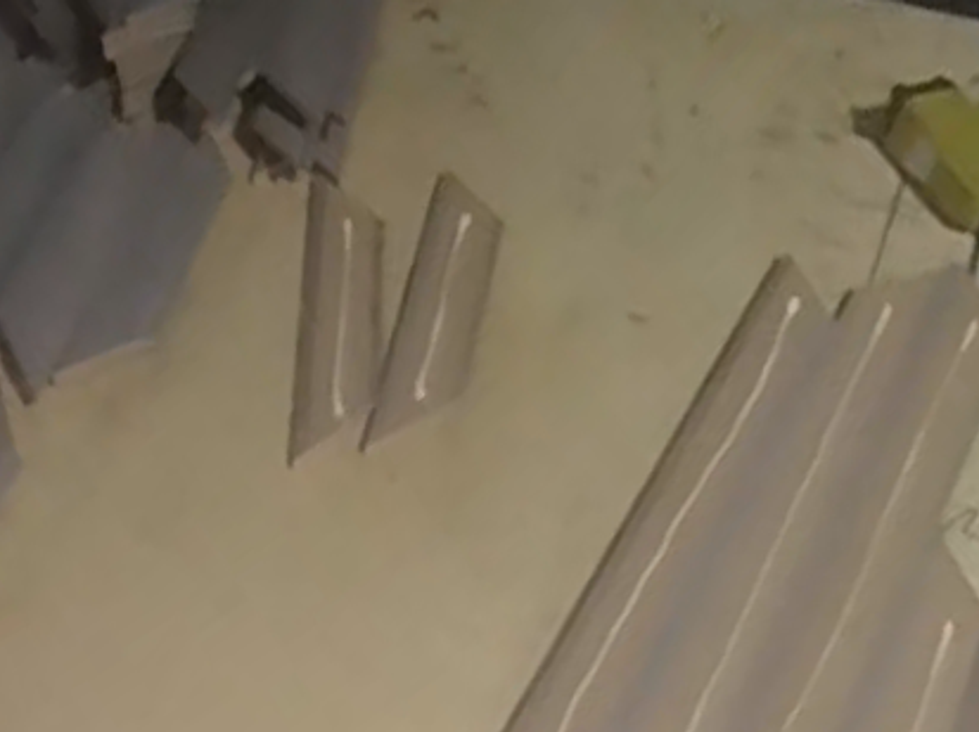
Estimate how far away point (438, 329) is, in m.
0.756
